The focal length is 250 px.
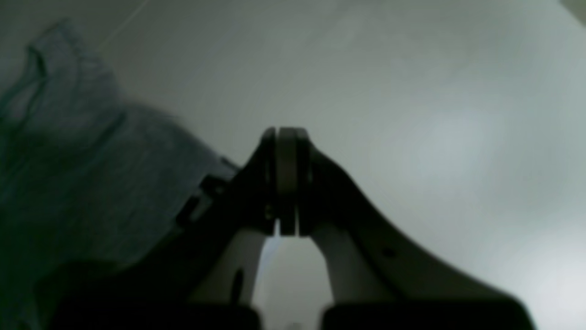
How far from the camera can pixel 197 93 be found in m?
0.211

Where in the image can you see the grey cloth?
(68, 174)

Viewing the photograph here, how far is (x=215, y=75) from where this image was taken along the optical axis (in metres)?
0.211

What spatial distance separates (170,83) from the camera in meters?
0.212

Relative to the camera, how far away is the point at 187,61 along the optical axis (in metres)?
0.212

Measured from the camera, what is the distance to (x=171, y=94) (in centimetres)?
21.2
